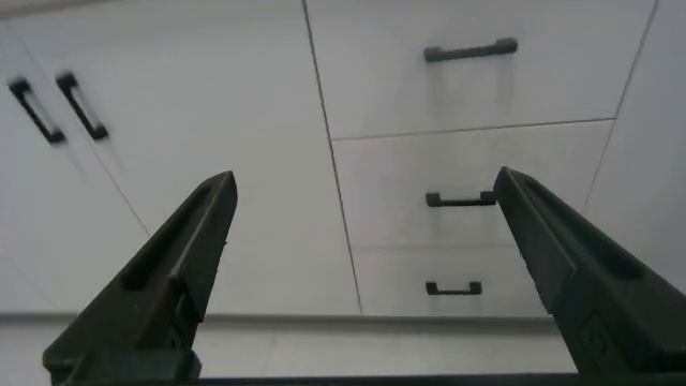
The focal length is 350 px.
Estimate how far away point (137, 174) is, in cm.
59.7
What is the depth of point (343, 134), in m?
0.517
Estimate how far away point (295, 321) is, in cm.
90.0
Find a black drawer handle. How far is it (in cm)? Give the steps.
Pixel: (506, 46)
Edge pixels: (425, 55), (517, 44)
Apparent size = √((517 - 425)² + (55 - 44)²) = 93 px
Physical size ≈ 11.0 cm
Depth = focal length × physical size / apparent size = 350 × 11.0 / 93 = 41.4 cm
